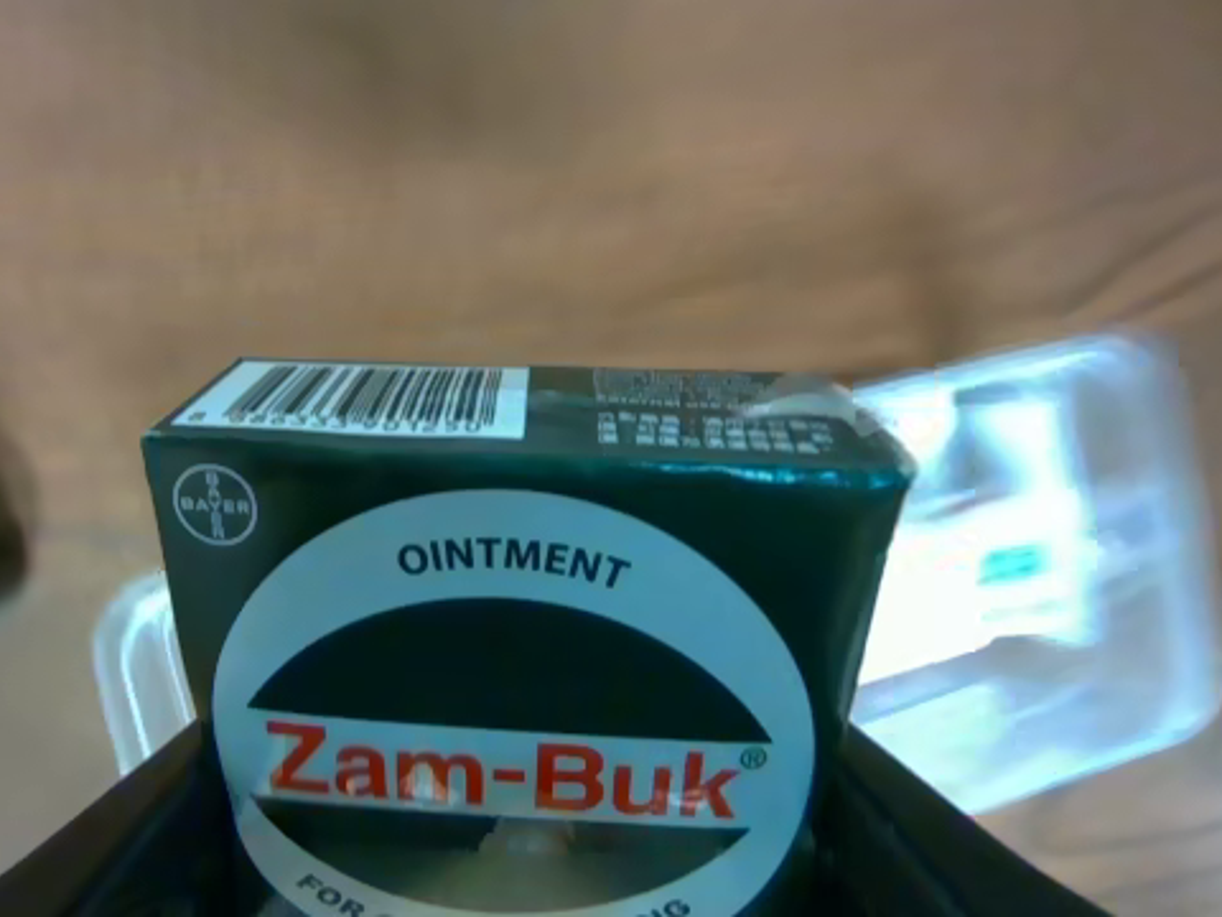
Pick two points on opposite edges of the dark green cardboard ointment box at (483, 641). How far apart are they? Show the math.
Real size ≈ 5.8 cm
Edge pixels: (180, 634), (862, 651)
Apparent size = √((862 − 180)² + (651 − 634)²) = 682 px
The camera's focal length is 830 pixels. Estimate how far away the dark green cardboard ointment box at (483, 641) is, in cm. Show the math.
Depth = focal length × real size ÷ apparent size = 830 × 5.8 ÷ 682 = 7.1 cm
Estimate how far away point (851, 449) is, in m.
0.066
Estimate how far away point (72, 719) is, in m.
0.298
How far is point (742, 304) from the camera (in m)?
0.322
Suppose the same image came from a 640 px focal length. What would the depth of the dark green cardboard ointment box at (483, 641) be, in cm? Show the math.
Depth = focal length × real size ÷ apparent size = 640 × 5.8 ÷ 682 = 5.4 cm
